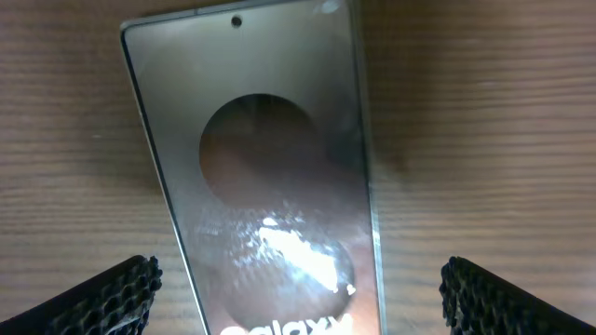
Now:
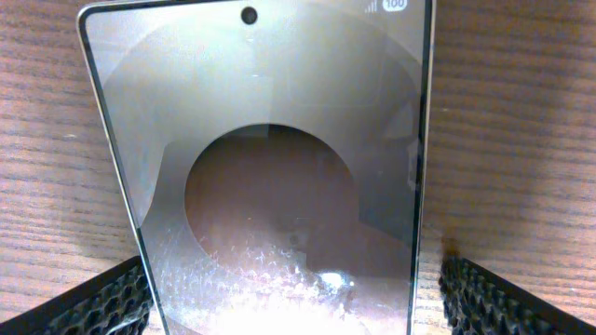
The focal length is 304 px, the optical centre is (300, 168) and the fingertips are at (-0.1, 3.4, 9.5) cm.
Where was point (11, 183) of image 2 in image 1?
[53, 180]
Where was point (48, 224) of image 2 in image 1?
[83, 209]
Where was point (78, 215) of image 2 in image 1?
[107, 198]
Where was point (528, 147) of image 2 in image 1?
[425, 92]
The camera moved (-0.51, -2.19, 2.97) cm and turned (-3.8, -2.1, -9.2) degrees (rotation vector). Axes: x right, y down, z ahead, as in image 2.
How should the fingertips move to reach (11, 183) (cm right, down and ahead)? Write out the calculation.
Same point in image 1: (53, 180)
Lens distortion: small
With the camera's turn undone = (53, 180) rotated by (3.8, 2.1, 9.2) degrees = (73, 122)
Parallax in x = 73 - 11 = 62 px
Pixels from centre = 73 - 300 = -227 px
Depth = (focal length * move right - pixels from centre * move ahead) / parallax = (304 * (-0.51) - (-227) * 2.97) / 62 = (-155.04 - (-674.19)) / 62 = 519.15 / 62 = 8.4 cm
Right of the camera = (x - centre x) * depth / focal length = (11 - 300) * 8.4 / 304 = -8.0 cm
Down from the camera = (y - centre y) * depth / focal length = (183 - 168) * 8.4 / 304 = 0.4 cm
Offset = (right, down, depth) - fingertips = (-8.0, 0.4, 8.4) - (-0.1, 3.4, 9.5) = (-7.9, -3.0, -1.1) cm
Is that point where the fingertips would close? no
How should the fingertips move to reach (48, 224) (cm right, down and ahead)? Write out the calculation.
Same point in image 1: (83, 209)
Lens distortion: small
With the camera's turn undone = (83, 209) rotated by (3.8, 2.1, 9.2) degrees = (98, 155)
Parallax in y = 155 - 224 = -69 px
Pixels from centre = 155 - 168 = -13 px
Depth = (focal length * move down - pixels from centre * move ahead) / parallax = (304 * (-2.19) - (-13) * 2.97) / (-69) = (-665.76 - (-38.61)) / (-69) = -627.15 / (-69) = 9.1 cm
Right of the camera = (x - centre x) * depth / focal length = (48 - 300) * 9.1 / 304 = -7.5 cm
Down from the camera = (y - centre y) * depth / focal length = (224 - 168) * 9.1 / 304 = 1.7 cm
Offset = (right, down, depth) - fingertips = (-7.5, 1.7, 9.1) - (-0.1, 3.4, 9.5) = (-7.4, -1.7, -0.4) cm
Is that point where the fingertips would close? no
